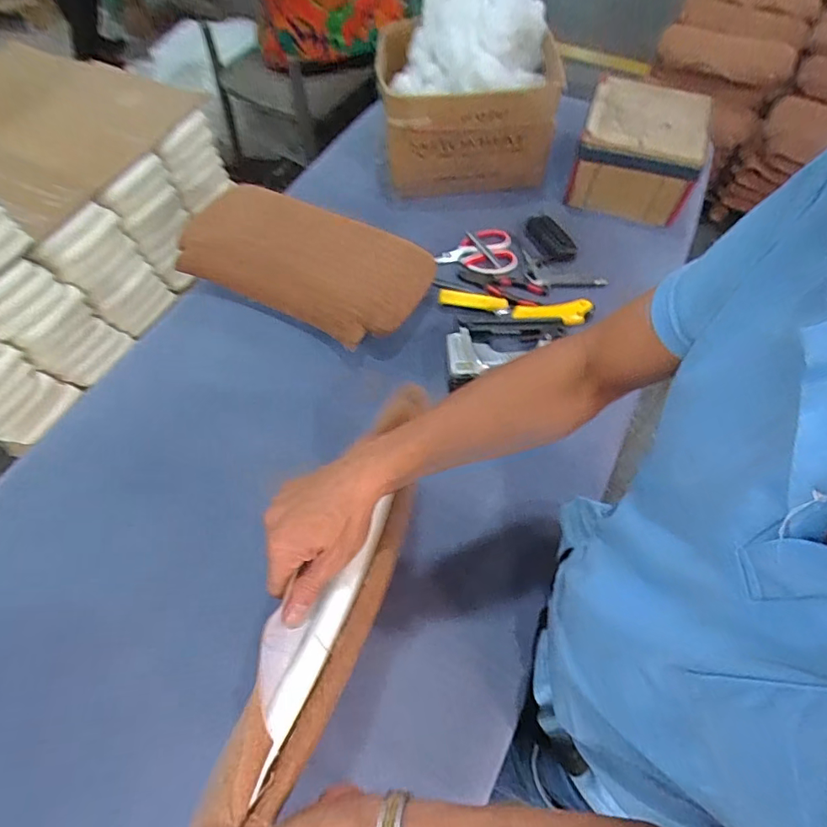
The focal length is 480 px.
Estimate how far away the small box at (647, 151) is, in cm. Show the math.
Edge pixels: (659, 84), (626, 220)
Real span ≈ 25.2 cm
Span in the image = √((659 − 626)² + (220 − 84)²) = 140 px
Distance = focal length × real span / span in the image = 480 × 25.2 / 140 = 86.4 cm
